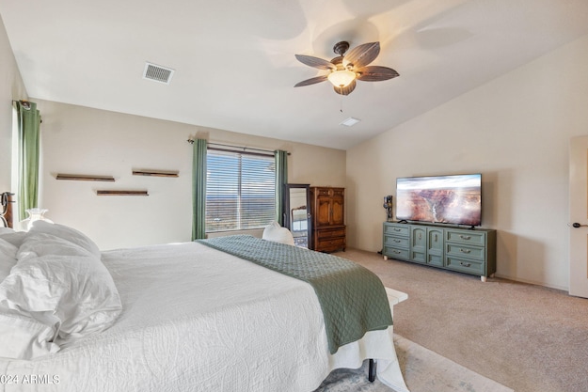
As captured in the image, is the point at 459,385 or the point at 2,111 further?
the point at 2,111

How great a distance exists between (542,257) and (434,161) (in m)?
2.13

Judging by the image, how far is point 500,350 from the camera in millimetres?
2151

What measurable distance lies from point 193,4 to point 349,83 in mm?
1575

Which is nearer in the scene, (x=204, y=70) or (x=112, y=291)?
(x=112, y=291)

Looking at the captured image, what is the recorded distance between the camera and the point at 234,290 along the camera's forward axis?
145 centimetres

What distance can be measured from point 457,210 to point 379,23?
319 centimetres

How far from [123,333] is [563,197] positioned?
504 cm

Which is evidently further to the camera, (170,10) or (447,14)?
(447,14)

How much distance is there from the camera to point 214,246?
8.75ft

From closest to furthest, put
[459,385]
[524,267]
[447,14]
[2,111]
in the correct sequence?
1. [459,385]
2. [2,111]
3. [447,14]
4. [524,267]

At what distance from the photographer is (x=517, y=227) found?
12.8 feet

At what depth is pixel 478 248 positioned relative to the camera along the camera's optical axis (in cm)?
390

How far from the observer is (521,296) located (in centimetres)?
327

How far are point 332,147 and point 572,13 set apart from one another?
404 cm

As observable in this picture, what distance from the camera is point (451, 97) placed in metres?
4.45

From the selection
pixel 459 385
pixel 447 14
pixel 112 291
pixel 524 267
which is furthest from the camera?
pixel 524 267

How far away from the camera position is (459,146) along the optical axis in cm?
451

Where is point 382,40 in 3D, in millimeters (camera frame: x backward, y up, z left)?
(-2851, 1723, -982)

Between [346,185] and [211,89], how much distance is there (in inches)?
162

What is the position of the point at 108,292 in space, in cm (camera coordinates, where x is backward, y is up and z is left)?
(-112, -42, 81)

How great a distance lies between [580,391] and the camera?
5.60ft

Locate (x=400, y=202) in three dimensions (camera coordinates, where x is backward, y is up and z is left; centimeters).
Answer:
(-507, -13, -210)
